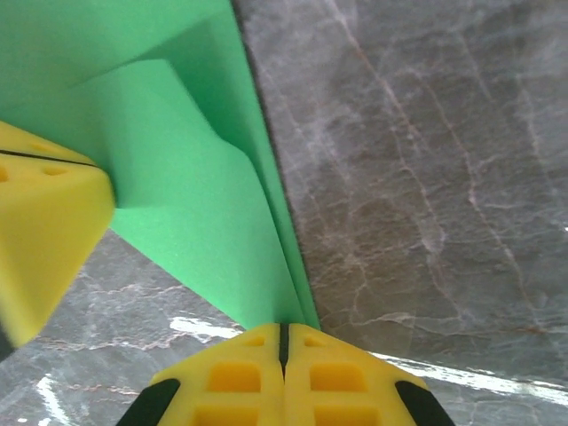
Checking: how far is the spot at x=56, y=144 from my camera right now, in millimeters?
91 mm
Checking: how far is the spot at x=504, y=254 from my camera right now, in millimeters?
67 mm
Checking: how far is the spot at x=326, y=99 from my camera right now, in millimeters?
66 mm
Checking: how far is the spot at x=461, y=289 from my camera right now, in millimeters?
73 mm
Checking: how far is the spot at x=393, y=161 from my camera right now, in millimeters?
67 mm
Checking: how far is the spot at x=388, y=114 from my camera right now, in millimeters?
64 mm
